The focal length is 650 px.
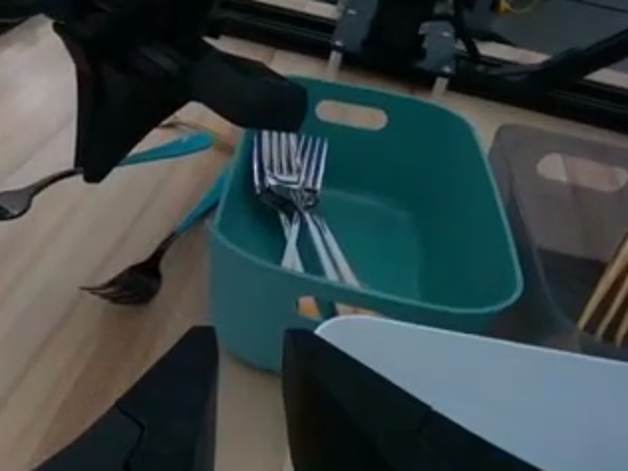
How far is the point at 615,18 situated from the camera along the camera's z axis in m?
3.857

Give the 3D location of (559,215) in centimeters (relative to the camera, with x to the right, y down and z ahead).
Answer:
(16.7, -1.3, 48.3)

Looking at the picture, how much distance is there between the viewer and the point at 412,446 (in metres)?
0.068

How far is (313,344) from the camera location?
0.325 ft

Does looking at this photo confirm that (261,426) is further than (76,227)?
No

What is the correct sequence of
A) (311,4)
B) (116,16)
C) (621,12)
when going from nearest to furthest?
(116,16), (311,4), (621,12)

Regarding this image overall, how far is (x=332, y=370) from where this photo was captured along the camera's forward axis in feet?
0.288

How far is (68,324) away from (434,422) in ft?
0.939

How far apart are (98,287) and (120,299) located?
0.050 feet

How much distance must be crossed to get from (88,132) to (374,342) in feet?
0.589

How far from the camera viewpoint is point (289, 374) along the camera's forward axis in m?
0.098

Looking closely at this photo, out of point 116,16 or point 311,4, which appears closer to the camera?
point 116,16

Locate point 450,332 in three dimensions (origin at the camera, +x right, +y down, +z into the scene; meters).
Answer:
(0.052, 0.039, 0.268)

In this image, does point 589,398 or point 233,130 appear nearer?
point 589,398

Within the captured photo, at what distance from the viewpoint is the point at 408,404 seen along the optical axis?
3.12 inches

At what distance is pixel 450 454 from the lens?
67 millimetres

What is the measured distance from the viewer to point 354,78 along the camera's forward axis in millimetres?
667

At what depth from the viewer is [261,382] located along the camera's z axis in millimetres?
325

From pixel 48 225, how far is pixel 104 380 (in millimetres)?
128

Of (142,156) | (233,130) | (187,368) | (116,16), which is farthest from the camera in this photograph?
(233,130)

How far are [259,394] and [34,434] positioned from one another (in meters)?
0.109

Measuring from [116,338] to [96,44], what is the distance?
147 mm

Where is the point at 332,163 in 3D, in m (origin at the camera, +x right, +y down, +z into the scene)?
(0.011, -0.051, 0.469)
